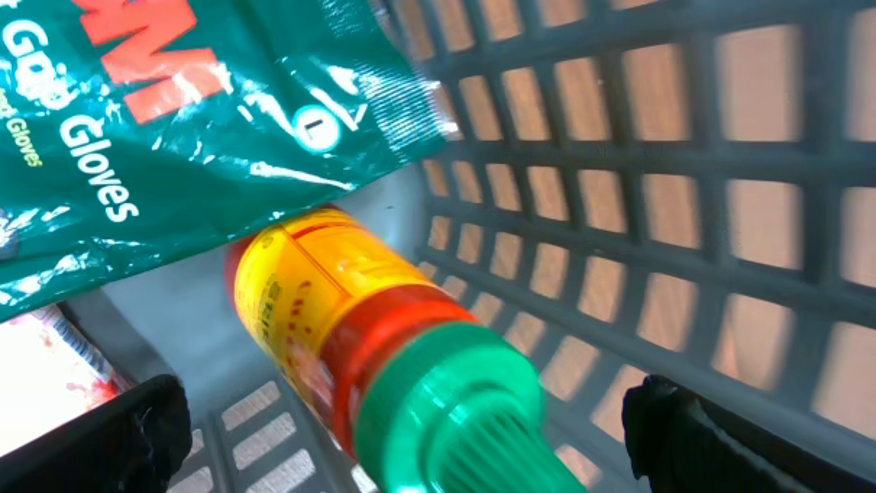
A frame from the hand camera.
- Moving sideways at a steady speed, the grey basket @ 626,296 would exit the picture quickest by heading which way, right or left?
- right
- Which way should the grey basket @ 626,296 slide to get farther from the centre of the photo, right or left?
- right
